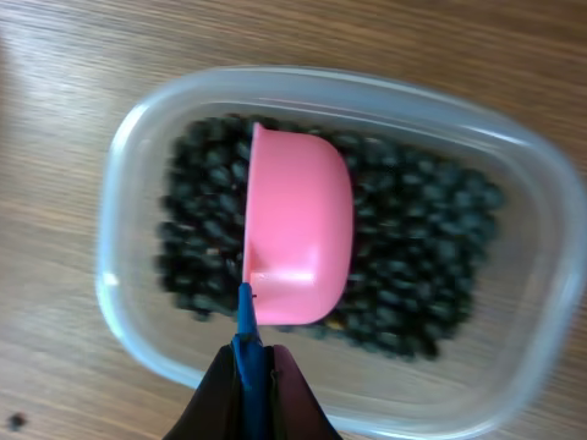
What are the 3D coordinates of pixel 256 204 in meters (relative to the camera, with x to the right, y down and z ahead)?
(-0.012, -0.005, 0.125)

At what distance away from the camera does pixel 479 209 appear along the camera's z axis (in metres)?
0.161

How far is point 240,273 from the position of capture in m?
0.167

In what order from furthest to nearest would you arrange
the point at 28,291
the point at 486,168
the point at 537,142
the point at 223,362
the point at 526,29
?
the point at 28,291
the point at 526,29
the point at 486,168
the point at 537,142
the point at 223,362

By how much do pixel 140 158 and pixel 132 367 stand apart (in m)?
0.153

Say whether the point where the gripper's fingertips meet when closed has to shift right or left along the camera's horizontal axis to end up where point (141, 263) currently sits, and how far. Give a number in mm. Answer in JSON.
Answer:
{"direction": "left", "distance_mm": 51}

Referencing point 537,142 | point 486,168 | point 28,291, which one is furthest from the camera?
point 28,291

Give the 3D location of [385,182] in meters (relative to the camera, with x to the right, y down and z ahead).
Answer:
(0.037, -0.015, 0.166)

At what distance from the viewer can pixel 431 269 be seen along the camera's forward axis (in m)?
0.172

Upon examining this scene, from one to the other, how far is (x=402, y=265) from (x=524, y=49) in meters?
0.112

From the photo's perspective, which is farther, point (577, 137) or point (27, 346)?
point (27, 346)

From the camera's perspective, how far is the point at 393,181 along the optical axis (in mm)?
166

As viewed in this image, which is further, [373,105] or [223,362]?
[373,105]

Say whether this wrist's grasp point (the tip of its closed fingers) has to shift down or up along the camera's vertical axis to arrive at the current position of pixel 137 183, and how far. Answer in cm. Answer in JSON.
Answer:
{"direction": "up", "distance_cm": 4.8}

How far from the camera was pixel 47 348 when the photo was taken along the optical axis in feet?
0.765

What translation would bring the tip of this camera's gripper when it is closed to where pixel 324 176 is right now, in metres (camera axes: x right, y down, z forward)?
(0.020, -0.049, 0.041)

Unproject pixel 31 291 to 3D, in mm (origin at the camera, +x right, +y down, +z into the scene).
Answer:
(-159, 43, 225)

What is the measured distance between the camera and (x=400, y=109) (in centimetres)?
12.5

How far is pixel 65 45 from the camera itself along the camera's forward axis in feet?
0.637

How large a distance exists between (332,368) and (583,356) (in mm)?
127

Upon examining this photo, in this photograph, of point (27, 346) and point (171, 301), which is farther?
point (27, 346)

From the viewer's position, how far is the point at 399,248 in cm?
17.3

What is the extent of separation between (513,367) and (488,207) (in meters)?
0.058

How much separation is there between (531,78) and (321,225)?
0.132 meters

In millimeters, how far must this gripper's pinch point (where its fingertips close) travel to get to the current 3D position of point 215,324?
85

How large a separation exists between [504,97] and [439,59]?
3.4cm

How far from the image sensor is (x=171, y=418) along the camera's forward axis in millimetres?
238
